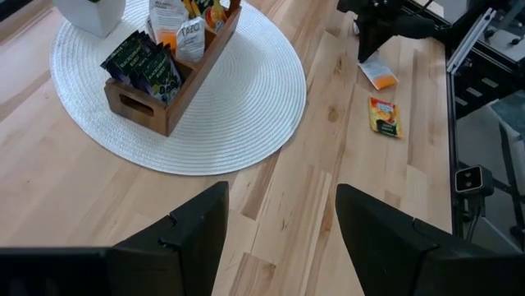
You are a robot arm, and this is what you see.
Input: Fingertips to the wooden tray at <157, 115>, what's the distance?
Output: 10.0 inches
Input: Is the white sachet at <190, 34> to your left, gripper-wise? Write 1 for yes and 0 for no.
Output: 1
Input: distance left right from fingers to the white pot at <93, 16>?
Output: 9.1 inches left
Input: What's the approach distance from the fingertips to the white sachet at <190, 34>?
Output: 11.1 inches
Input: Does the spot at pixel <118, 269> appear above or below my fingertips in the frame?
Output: below
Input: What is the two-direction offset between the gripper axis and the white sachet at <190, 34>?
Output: 4.2 inches left and 3.1 inches up
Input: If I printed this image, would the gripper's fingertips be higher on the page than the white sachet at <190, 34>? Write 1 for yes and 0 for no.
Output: 0
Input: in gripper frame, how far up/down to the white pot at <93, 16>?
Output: 4.0 inches up
